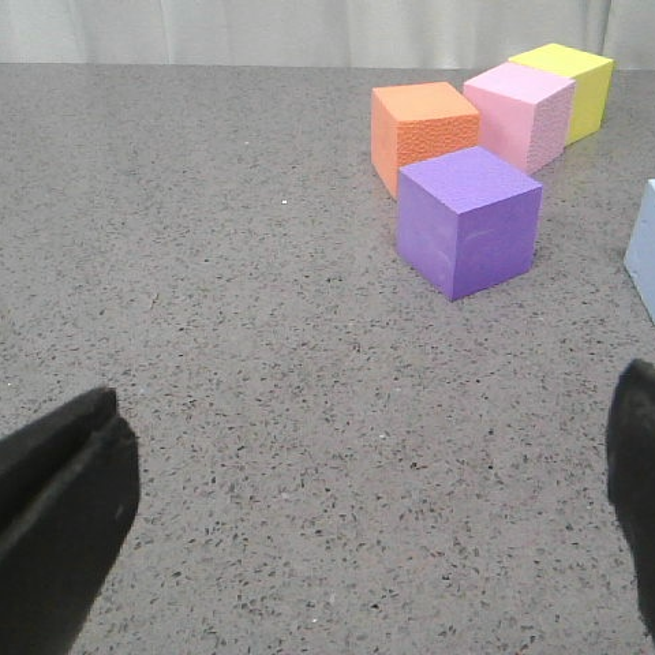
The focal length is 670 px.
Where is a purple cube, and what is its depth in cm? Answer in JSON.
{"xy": [467, 224], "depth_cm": 35.6}
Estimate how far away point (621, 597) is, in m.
0.247
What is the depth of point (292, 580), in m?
0.251
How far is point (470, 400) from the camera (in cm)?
32.4
